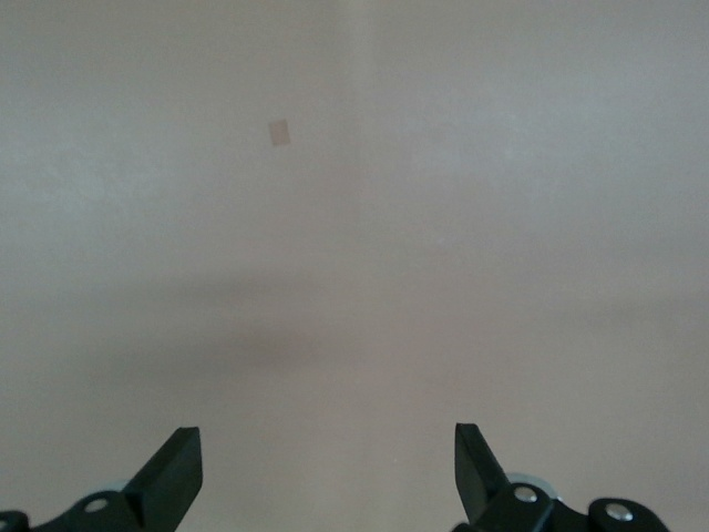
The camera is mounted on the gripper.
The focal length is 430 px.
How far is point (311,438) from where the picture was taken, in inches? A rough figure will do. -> 24 inches
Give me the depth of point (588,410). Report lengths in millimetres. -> 594 millimetres
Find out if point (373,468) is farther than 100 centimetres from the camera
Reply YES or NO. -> NO
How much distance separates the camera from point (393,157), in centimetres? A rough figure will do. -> 53 centimetres
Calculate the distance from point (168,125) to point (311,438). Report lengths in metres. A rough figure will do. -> 0.45 metres
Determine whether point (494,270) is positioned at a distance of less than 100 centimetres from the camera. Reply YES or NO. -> YES
